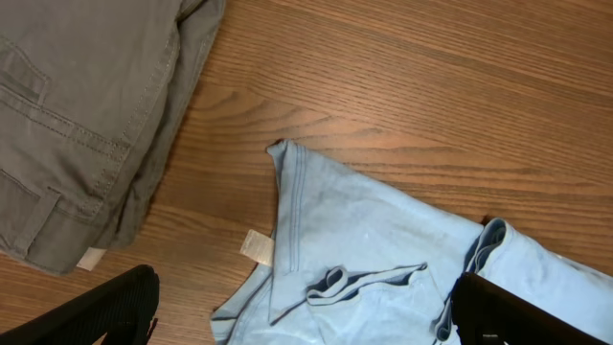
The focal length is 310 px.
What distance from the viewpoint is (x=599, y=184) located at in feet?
1.15

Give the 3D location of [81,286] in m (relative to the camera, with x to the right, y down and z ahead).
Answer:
(-0.219, 0.109, 0.299)

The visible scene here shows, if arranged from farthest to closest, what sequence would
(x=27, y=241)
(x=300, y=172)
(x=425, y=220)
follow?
(x=425, y=220)
(x=300, y=172)
(x=27, y=241)

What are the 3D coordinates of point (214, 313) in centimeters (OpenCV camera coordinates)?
(-9.6, 14.3, 31.6)

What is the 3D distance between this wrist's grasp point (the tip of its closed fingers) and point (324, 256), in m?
0.23

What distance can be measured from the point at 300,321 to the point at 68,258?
217 millimetres

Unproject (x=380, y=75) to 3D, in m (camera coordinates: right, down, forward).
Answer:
(0.073, -0.098, 0.310)

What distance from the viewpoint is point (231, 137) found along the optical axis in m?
0.30

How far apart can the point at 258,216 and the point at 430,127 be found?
0.651ft

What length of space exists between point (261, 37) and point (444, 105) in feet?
0.65

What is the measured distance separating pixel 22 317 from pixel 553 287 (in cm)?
54.5

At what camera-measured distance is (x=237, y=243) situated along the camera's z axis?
1.022ft

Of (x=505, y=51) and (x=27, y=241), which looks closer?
(x=27, y=241)

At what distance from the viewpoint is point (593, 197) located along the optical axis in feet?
1.16

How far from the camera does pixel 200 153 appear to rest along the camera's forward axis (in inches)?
11.75

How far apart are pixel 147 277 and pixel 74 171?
0.533ft

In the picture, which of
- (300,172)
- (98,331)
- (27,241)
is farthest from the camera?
(300,172)

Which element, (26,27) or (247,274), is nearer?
(26,27)

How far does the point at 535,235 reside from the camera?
34.9cm

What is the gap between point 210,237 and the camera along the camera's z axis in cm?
30.8

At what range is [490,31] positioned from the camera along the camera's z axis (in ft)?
1.04

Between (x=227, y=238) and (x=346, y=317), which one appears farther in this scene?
(x=346, y=317)

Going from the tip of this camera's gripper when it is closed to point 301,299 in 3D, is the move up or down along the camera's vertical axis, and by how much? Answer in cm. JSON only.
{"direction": "down", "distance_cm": 9.7}

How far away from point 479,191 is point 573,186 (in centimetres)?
11.5

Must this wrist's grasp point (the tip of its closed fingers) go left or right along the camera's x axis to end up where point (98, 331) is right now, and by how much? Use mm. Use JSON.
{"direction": "left", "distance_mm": 46}

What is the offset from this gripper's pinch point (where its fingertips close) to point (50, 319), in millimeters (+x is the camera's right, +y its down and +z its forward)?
(-50, -5, -34)

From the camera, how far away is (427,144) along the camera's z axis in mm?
323
